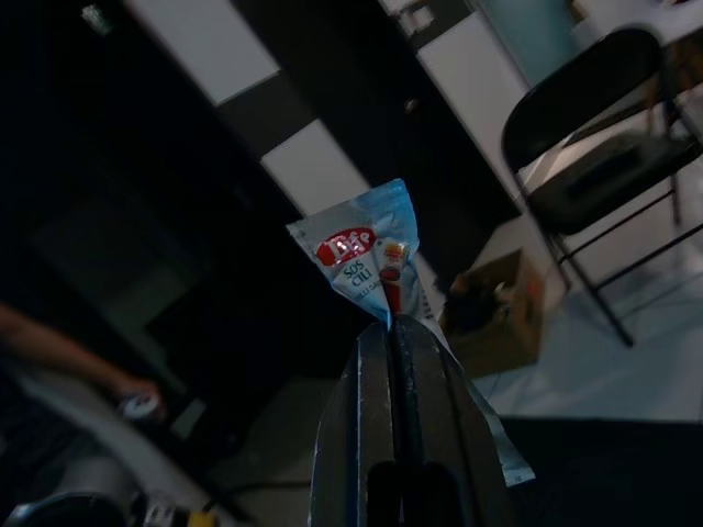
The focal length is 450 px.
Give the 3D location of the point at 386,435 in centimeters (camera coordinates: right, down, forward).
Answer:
(0.5, 2.9, 7.5)

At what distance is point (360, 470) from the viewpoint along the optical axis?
0.070 m

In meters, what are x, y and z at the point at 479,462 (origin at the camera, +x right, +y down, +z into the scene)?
(0.020, 0.031, 0.070)

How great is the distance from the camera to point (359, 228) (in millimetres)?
123

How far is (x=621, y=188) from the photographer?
1.076 m

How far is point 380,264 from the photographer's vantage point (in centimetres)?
11.9

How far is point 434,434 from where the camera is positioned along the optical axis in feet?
0.238

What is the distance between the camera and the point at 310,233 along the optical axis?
0.124 meters

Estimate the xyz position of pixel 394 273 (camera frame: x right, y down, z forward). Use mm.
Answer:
(11, 3, 117)

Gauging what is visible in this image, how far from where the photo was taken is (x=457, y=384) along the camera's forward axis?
85 millimetres

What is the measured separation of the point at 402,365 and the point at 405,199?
5.5 centimetres

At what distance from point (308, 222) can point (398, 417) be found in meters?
0.065

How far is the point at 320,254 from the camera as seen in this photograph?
0.121 meters

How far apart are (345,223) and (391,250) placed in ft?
0.051

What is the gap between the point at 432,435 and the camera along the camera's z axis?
0.238 ft
